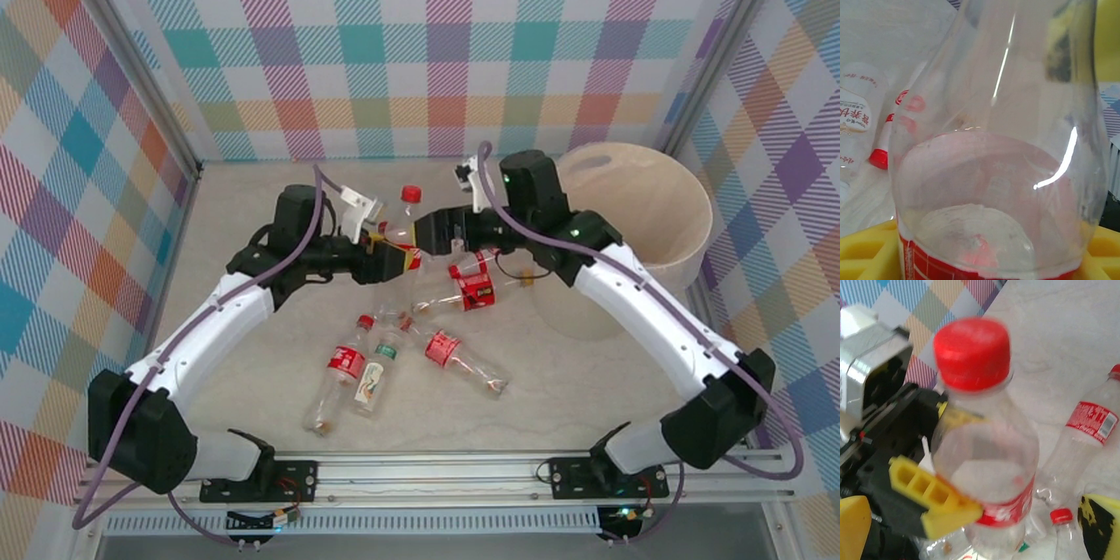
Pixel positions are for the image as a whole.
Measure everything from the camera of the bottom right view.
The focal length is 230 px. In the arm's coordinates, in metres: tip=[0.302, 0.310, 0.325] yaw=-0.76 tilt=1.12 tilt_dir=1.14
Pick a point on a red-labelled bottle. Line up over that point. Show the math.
Red-labelled bottle: pixel (1083, 429)
Spot straight below the gripper: (1101, 545)
Gap right in the image ≈ 0.027 m (measured parallel to the ground, though from here the point appears left of the landing spot)
Gap up in the image ≈ 0.141 m
Image right, in the arm's axes = (cos(yaw), sin(yaw)) = (cos(-0.76), sin(-0.76)) = (0.725, -0.689)
Image up, in the arm's axes = (-sin(yaw), cos(yaw)) = (0.689, 0.725)
Move = gap right · image right + gap up · image up = 0.027 · (0.725, -0.689) + 0.141 · (0.689, 0.725) = (0.117, 0.084) m
Target = tip + move = (0.302, 0.310) + (0.117, 0.084) = (0.419, 0.394) m
Length of the move = √(0.117² + 0.084²) = 0.144 m
Lined up before moving (within 0.02 m)? 0.144 ≥ 0.02, so no
